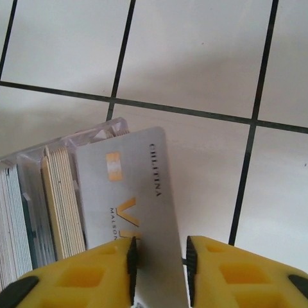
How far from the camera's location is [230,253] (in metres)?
0.07

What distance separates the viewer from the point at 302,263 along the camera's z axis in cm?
15.5

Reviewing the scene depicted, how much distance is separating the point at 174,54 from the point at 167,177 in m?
0.12

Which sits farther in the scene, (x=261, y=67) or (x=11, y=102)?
(x=11, y=102)

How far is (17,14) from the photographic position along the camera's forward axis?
206 mm

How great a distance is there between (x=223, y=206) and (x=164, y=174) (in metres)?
0.09

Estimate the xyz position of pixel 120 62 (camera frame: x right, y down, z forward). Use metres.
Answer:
(-0.025, -0.068, 0.187)

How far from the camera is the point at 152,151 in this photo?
0.09m

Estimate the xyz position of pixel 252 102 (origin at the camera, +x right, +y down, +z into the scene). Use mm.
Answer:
(66, -34, 168)

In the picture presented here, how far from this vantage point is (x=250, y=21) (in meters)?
0.17

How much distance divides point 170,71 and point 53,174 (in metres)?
0.11

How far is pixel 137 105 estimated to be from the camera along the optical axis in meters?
0.18

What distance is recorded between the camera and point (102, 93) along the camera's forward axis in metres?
0.19

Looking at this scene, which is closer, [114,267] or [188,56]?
[114,267]

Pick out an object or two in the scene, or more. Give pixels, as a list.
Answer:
- silver card (131, 186)

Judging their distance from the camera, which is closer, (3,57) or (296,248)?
(296,248)

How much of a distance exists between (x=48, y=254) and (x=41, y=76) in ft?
0.45

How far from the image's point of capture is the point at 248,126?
0.549 feet
